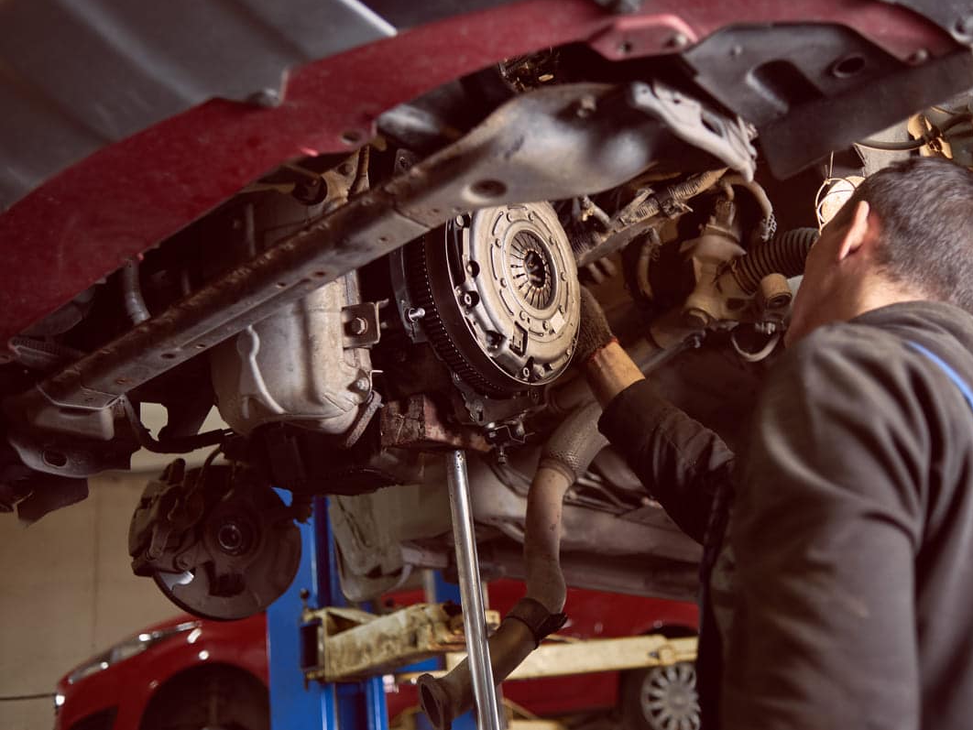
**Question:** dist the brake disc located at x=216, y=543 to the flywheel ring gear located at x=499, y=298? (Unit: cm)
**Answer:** 67.1 centimeters.

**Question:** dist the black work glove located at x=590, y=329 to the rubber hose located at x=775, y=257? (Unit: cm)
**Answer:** 30.6 centimeters.

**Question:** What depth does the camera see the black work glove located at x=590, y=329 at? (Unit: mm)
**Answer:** 2045 millimeters.

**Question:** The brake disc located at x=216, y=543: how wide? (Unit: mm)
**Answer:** 265 millimeters.

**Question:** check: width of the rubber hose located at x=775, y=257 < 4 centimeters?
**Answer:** Nope.

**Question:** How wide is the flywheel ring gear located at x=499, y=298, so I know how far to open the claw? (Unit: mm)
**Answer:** 248 millimeters.

